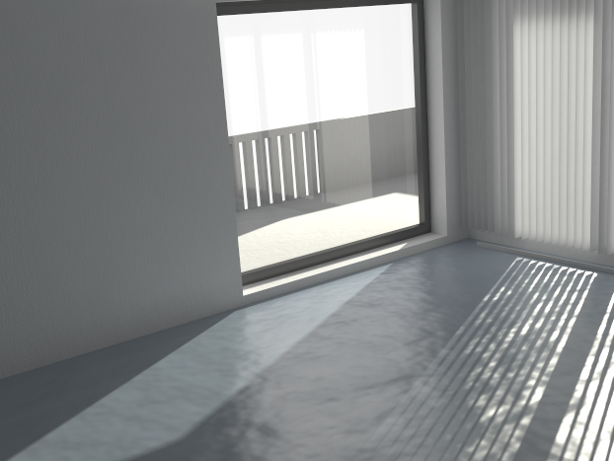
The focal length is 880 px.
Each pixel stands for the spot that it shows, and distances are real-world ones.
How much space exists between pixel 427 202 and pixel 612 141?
98.4 inches

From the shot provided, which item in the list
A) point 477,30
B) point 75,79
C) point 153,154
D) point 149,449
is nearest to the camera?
point 149,449

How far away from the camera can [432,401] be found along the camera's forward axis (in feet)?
20.9

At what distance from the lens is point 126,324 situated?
8.07 meters

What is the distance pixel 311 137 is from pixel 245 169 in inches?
35.9

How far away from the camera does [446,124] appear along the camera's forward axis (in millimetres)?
10320

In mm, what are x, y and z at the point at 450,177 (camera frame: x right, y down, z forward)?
(1720, -637, 10489)

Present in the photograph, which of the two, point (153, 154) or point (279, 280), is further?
point (279, 280)

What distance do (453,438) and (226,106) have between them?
4367 millimetres

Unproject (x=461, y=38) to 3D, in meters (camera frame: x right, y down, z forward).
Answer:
(1.78, -2.21, 10.16)

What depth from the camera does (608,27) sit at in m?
8.70

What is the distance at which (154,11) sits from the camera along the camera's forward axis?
25.6 ft

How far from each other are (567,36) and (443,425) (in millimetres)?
4912

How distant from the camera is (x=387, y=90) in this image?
1010 cm

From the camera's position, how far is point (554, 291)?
8.60m

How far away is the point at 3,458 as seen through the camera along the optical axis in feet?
19.6

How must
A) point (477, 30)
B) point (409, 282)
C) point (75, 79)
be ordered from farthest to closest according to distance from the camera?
point (477, 30), point (409, 282), point (75, 79)

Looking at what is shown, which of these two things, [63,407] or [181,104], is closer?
[63,407]

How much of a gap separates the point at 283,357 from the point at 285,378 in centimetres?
44

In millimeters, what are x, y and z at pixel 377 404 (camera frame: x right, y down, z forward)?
(519, 1277, 6396)

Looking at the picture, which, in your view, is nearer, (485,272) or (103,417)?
(103,417)

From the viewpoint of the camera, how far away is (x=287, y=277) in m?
9.34

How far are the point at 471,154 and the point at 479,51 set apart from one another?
1.21 meters
